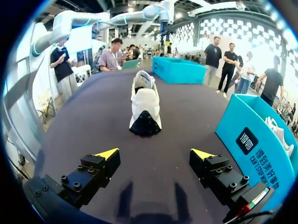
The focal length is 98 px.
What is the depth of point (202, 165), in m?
0.068
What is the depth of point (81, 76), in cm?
245.8
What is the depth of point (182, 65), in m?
0.531
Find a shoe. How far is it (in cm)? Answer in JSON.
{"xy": [145, 106], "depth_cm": 21.9}
